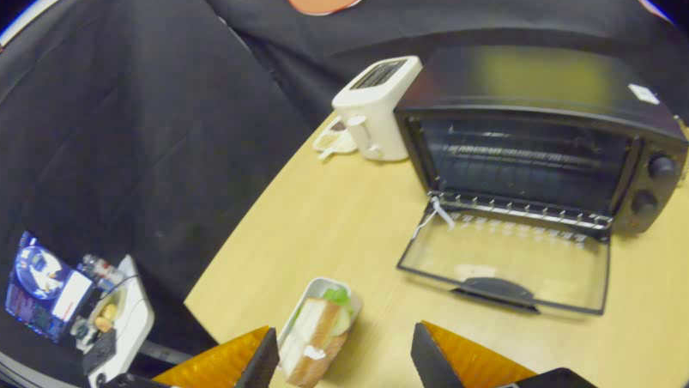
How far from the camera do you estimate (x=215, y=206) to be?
971 mm

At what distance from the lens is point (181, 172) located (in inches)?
34.00

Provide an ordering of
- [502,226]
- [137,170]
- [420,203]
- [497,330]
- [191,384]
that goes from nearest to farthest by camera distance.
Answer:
[191,384] → [497,330] → [502,226] → [420,203] → [137,170]

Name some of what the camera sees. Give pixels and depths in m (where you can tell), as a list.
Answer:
- black toaster oven [543, 135]
- white pop-up toaster [376, 109]: 0.426 m
- small white dish [301, 309]
- wooden table [663, 311]

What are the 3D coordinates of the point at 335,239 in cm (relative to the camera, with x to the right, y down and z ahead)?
(-1.4, 8.7, 45.3)

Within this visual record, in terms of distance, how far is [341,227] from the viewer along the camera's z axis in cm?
47.0

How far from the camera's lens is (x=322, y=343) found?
21.2cm

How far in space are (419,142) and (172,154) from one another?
858 millimetres

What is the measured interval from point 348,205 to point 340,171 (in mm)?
130

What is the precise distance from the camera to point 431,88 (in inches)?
11.89

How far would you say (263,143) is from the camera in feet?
3.264

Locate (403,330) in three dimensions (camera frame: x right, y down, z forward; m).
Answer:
(0.071, 0.185, 0.285)

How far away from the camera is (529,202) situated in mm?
307

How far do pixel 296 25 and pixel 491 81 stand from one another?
686 mm

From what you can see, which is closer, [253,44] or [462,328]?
[462,328]

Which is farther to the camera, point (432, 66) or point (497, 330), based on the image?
point (432, 66)

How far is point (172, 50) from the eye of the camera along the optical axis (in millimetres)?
670

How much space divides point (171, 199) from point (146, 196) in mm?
102
